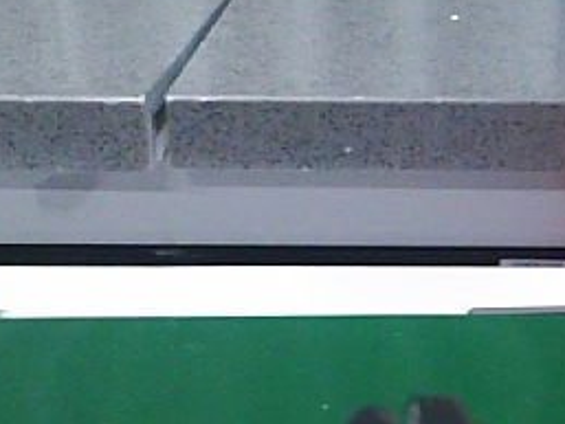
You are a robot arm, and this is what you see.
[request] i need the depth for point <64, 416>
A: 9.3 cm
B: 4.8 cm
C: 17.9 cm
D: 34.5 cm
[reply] D
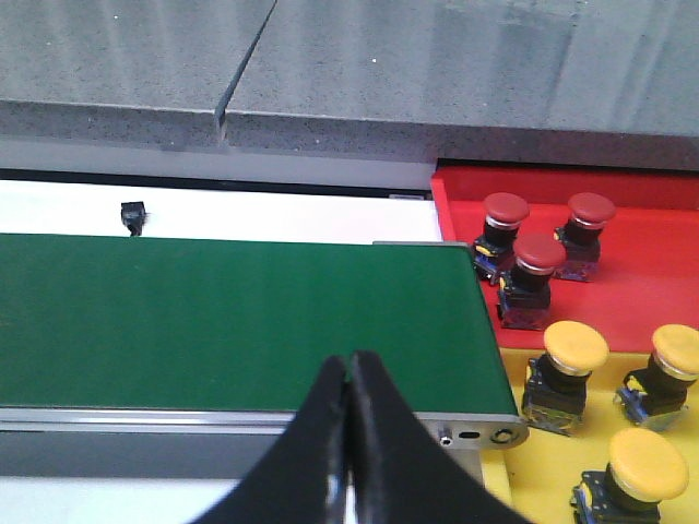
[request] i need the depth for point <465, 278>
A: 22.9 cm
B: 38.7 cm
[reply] B
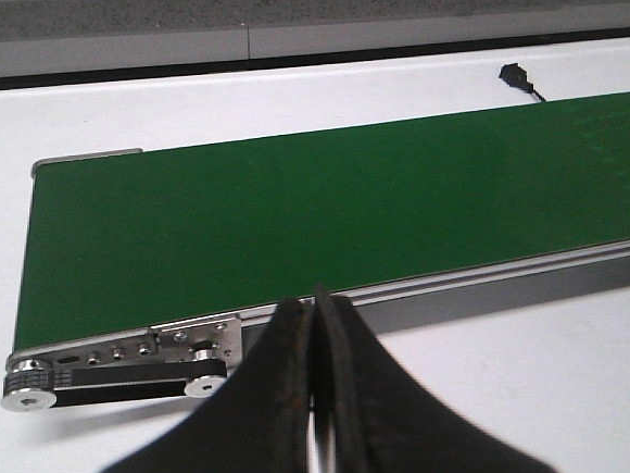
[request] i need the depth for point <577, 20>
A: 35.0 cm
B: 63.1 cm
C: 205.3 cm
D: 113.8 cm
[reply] B
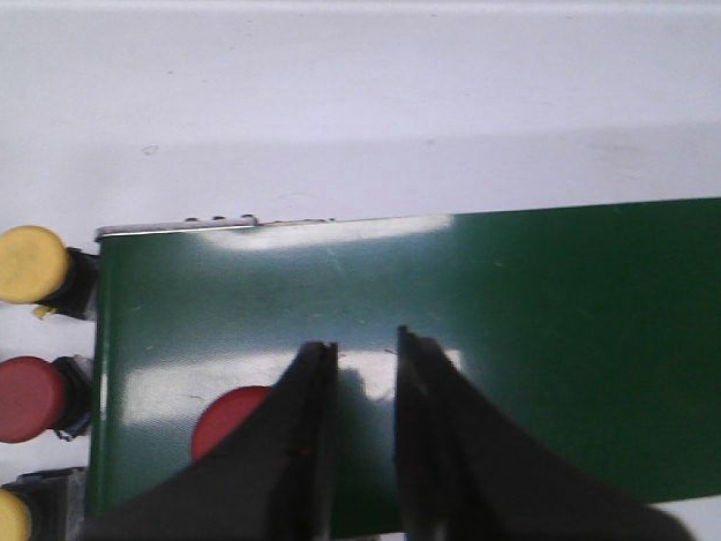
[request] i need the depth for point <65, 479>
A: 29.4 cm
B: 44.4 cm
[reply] A
